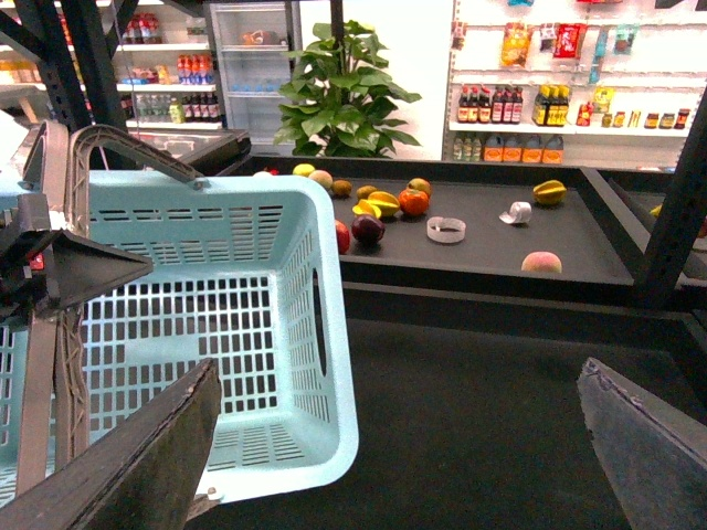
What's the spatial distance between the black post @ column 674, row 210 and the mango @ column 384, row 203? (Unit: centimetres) About 71.1 cm.
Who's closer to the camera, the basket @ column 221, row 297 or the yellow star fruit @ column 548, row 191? The basket.
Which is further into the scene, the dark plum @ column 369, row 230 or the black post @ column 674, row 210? The dark plum.
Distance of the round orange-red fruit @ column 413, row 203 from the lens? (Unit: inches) About 49.5 in.
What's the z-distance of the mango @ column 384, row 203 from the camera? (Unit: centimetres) About 125.3 cm.
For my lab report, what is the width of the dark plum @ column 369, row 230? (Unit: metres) About 0.085 m.
